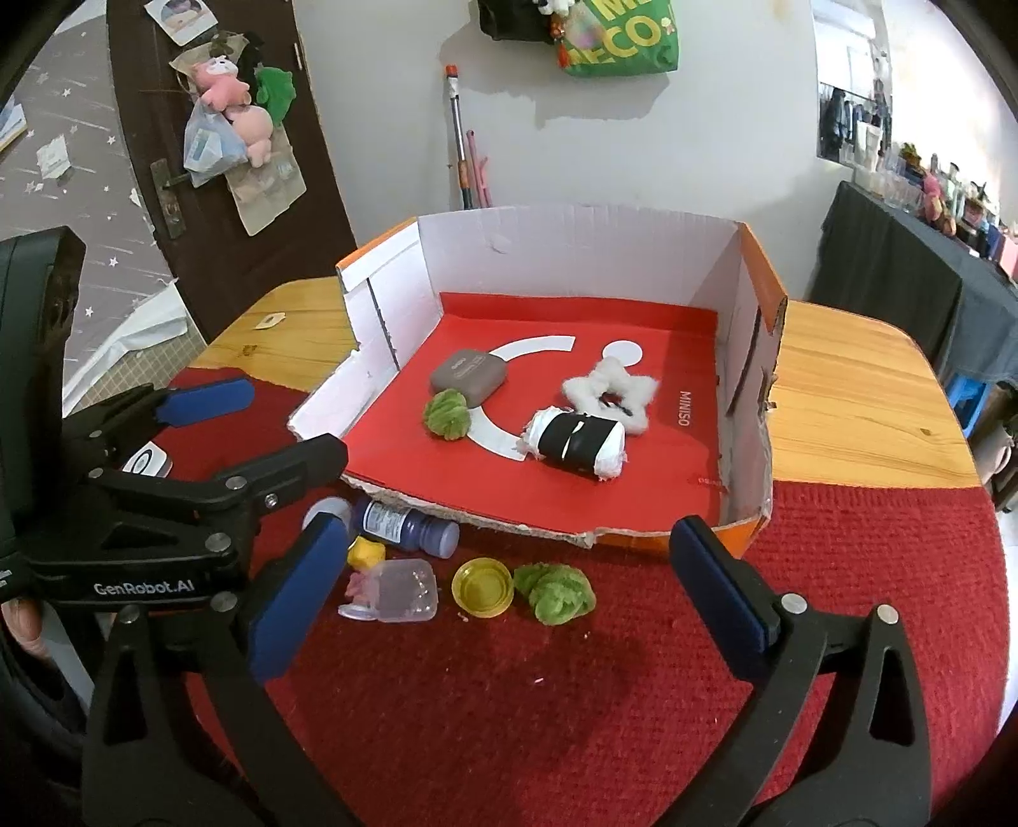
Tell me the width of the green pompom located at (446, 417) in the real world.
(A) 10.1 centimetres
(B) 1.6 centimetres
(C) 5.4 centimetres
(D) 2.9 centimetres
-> (D)
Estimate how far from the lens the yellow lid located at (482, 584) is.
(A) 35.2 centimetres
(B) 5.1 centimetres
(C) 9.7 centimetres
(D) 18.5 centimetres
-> (D)
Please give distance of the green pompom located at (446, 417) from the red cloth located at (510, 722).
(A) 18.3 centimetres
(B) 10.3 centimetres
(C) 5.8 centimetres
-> (A)
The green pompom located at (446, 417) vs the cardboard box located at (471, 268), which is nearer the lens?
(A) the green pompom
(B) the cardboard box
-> (A)
